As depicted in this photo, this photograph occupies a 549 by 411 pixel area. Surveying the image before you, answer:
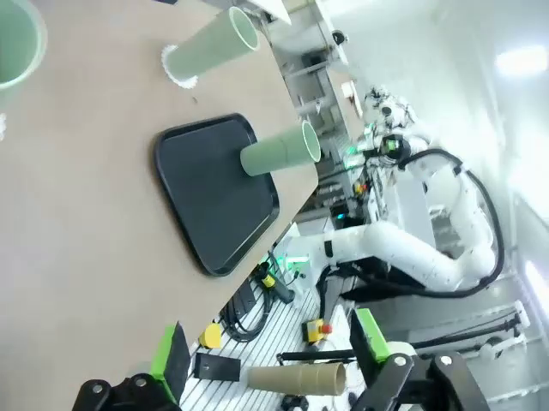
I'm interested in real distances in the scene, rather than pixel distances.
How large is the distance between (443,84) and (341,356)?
4.272 m

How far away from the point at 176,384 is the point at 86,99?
38.2 cm

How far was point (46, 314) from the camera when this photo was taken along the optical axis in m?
0.247

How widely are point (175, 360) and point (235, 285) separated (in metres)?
0.460

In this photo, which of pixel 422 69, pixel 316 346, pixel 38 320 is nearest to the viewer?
pixel 38 320

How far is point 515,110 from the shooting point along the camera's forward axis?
7.362 ft

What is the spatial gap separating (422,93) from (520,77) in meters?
1.983

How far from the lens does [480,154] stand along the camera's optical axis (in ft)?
11.833

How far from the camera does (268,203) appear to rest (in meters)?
0.740

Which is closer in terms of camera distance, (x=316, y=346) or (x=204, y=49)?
(x=204, y=49)

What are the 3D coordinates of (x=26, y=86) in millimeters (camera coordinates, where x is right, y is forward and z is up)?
(-283, 258, 144)

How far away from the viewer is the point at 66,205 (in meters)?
0.299

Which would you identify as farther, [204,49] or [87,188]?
[204,49]

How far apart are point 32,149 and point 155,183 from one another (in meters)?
0.196

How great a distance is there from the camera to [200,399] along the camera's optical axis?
58.0 cm

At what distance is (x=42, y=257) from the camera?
259 mm

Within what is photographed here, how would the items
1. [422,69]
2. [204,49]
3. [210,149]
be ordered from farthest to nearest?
1. [422,69]
2. [210,149]
3. [204,49]

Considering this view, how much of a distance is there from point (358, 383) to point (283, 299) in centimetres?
72.8

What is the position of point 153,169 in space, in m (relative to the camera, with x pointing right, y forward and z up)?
(-0.173, 0.438, 0.063)

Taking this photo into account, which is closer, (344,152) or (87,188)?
(87,188)

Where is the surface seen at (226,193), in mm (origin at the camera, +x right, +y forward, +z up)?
(-85, 593, 35)

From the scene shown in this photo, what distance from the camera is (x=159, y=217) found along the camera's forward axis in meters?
0.430

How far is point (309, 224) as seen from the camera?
2.389 metres
